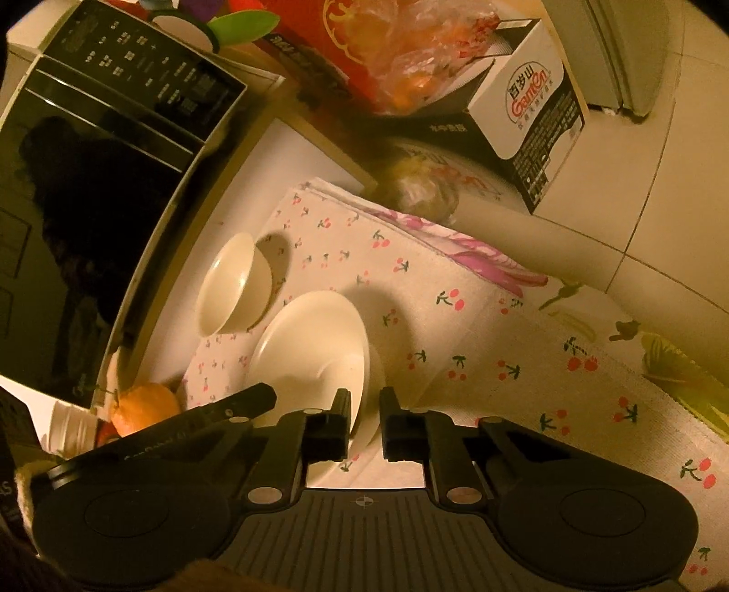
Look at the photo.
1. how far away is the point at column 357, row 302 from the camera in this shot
23.1 centimetres or so.
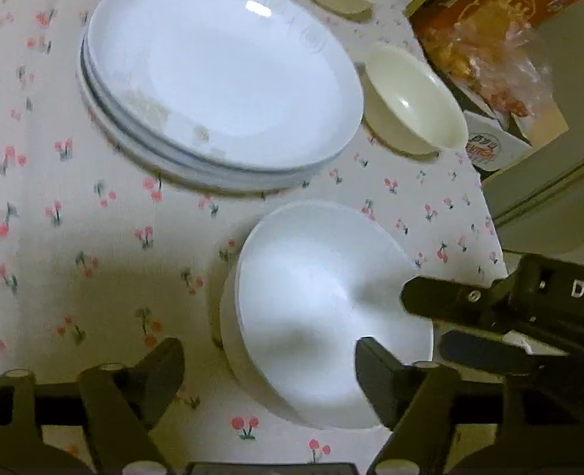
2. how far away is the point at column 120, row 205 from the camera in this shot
20.8 centimetres or so.
